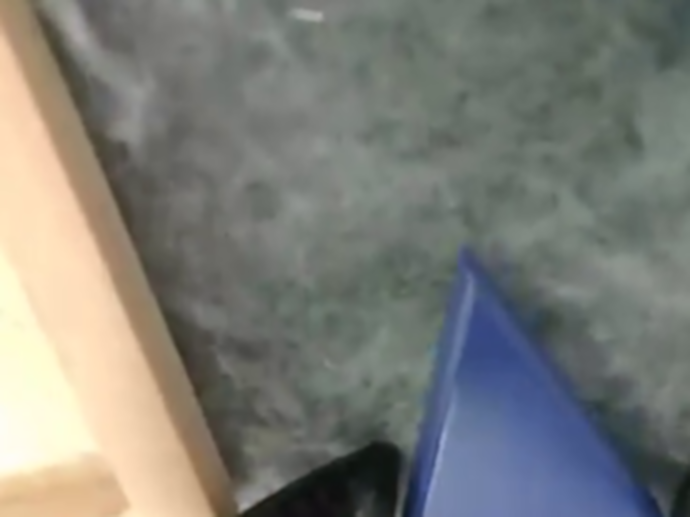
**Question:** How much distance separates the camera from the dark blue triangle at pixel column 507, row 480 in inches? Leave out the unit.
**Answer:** 4.1

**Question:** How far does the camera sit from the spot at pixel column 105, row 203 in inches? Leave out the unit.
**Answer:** 3.6

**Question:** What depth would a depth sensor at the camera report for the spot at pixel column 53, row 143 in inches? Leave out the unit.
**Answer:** 3.3

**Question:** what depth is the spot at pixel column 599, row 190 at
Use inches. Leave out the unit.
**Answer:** 3.7

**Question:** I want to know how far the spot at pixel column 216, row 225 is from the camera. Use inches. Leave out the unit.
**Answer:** 3.8

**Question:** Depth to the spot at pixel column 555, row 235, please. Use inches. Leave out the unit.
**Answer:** 3.8

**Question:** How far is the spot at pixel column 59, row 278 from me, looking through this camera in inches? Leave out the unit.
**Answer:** 3.5

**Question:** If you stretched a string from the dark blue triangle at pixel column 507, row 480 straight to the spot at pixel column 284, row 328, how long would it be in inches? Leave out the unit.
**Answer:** 1.3

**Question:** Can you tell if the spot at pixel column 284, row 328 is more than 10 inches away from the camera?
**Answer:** nope

